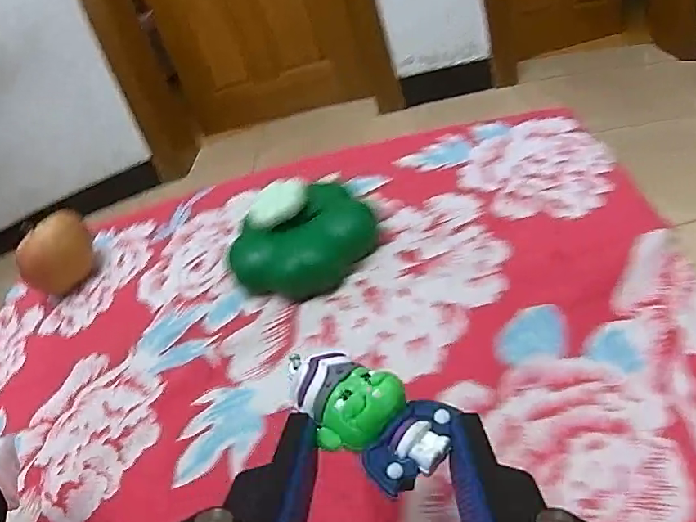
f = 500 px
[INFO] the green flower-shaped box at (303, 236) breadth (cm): 8.6
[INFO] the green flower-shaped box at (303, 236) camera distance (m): 0.281
